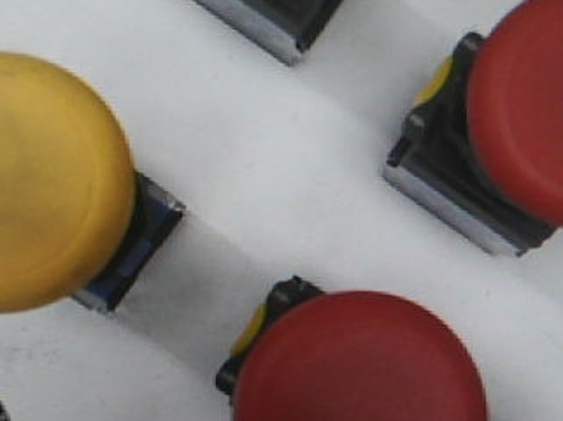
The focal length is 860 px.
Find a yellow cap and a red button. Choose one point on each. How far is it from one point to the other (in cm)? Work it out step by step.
Yellow cap: at (2, 181), depth ≈ 12.3 cm
Red button: at (360, 404), depth ≈ 12.6 cm
Offset across the image ≈ 6.0 cm
Depth offset = 12.6 - 12.3 = 0.3 cm
Distance = sqrt(offset across the image^2 + depth offset^2) = sqrt(6.0^2 + 0.3^2) = 6.0 cm
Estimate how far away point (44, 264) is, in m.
0.12
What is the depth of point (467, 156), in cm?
15.6
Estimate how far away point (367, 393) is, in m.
0.13
